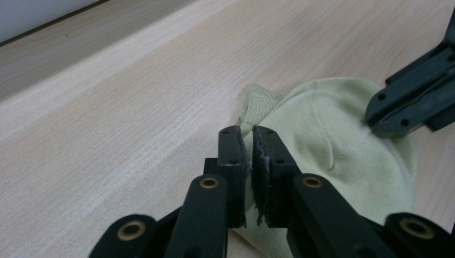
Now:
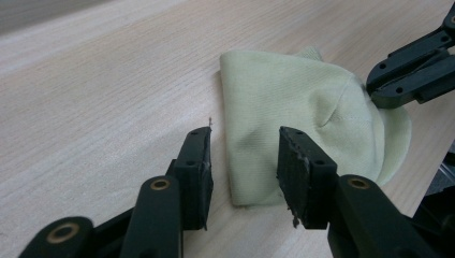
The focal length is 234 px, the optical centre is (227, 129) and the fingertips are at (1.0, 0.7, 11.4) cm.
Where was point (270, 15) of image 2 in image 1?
[246, 50]
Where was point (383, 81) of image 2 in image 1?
[384, 113]
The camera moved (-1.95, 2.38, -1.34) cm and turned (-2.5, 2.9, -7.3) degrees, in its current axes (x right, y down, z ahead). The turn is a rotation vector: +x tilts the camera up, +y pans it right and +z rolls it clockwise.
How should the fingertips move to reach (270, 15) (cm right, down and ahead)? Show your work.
Same point in image 1: (246, 50)
Lens distortion: small
Corrected for the turn = (246, 50) rotated by (2.5, -2.9, 7.3) degrees = (245, 41)
Shift in y = 41 - 15 = 26 px
Pixels from centre = 41 - 129 = -88 px
Depth = (focal length * move down - pixels from centre * move ahead) / shift = (234 * 2.38 - (-88) * (-1.34)) / 26 = (556.92 - 117.92) / 26 = 439 / 26 = 16.9 cm
Right of the camera = (x - centre x) * depth / focal length = (270 - 227) * 16.9 / 234 = 3.1 cm
Down from the camera = (y - centre y) * depth / focal length = (15 - 129) * 16.9 / 234 = -8.2 cm
Offset = (right, down, depth) - fingertips = (3.1, -8.2, 16.9) - (1.0, 0.7, 11.4) = (2.1, -8.9, 5.5) cm
Would the fingertips close on that exact spot? no
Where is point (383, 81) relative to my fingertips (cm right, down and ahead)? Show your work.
Same point in image 1: (384, 113)
Lens distortion: small
Corrected for the turn = (384, 113) rotated by (2.5, -2.9, 7.3) degrees = (369, 122)
Shift in y = 122 - 81 = 41 px
Pixels from centre = 122 - 129 = -7 px
Depth = (focal length * move down - pixels from centre * move ahead) / shift = (234 * 2.38 - (-7) * (-1.34)) / 41 = (556.92 - 9.38) / 41 = 547.54 / 41 = 13.4 cm
Right of the camera = (x - centre x) * depth / focal length = (383 - 227) * 13.4 / 234 = 8.9 cm
Down from the camera = (y - centre y) * depth / focal length = (81 - 129) * 13.4 / 234 = -2.7 cm
Offset = (right, down, depth) - fingertips = (8.9, -2.7, 13.4) - (1.0, 0.7, 11.4) = (7.9, -3.4, 2.0) cm
Would the fingertips close on that exact spot? no
